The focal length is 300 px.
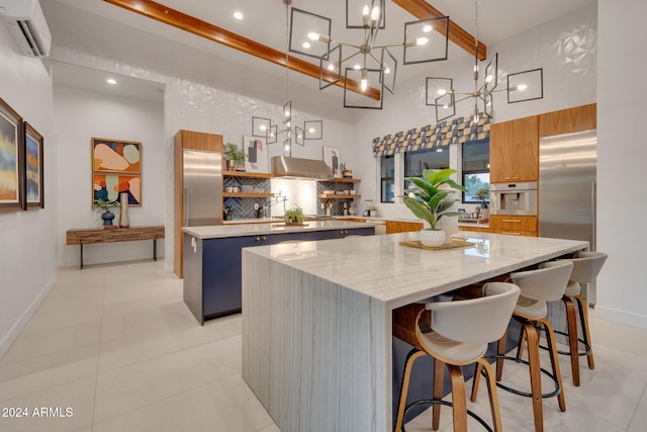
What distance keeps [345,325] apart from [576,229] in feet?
12.3

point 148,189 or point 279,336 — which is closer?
point 279,336

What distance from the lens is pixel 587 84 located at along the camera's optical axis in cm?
393

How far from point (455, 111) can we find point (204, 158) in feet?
14.4

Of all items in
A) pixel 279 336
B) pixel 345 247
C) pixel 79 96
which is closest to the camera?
pixel 279 336

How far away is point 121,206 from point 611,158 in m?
7.41

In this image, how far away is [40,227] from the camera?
138 inches

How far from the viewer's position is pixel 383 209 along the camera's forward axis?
686cm

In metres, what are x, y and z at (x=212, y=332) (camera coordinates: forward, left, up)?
(2.80, 1.03, -1.08)

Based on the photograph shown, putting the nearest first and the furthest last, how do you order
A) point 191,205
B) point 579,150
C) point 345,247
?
point 345,247, point 579,150, point 191,205

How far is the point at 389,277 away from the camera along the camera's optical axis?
1.25 meters

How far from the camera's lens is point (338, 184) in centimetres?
727

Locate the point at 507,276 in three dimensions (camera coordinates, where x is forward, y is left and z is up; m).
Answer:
(1.93, -1.19, -0.39)

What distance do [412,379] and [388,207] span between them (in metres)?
5.27

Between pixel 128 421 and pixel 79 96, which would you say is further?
pixel 79 96

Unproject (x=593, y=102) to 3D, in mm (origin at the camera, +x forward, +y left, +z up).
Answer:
(3766, -3387, 1418)

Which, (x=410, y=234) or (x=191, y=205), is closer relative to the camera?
(x=410, y=234)

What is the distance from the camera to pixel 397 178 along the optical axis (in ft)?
21.4

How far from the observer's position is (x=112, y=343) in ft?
8.36

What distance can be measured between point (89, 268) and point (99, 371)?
420cm

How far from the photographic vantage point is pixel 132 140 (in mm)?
6105

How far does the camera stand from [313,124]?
682 centimetres

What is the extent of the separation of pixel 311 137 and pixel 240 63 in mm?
2021
